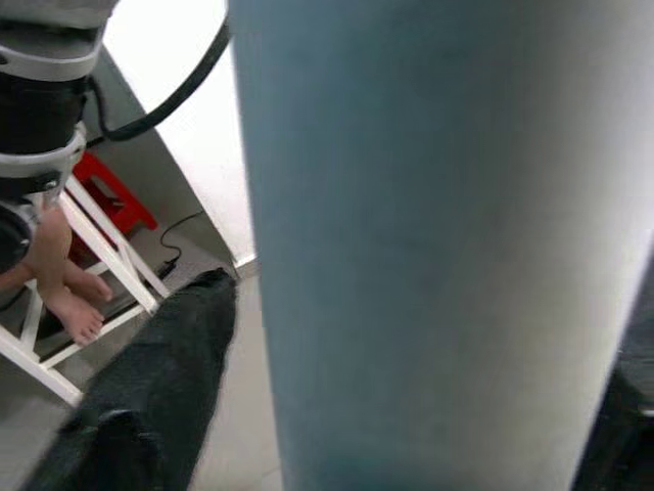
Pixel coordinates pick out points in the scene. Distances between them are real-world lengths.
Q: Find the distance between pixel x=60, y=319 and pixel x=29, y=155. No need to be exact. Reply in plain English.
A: roughly 865 mm
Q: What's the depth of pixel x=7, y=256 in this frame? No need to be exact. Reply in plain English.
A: Its depth is about 215 mm.
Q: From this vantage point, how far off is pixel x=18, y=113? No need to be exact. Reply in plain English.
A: Approximately 179 mm.
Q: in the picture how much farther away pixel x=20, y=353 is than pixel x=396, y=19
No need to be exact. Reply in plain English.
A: Close to 804 mm.
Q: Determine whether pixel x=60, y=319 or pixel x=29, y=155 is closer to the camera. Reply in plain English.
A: Pixel x=29, y=155, it seems.
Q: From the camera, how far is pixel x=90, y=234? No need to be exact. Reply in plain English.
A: About 904 mm.
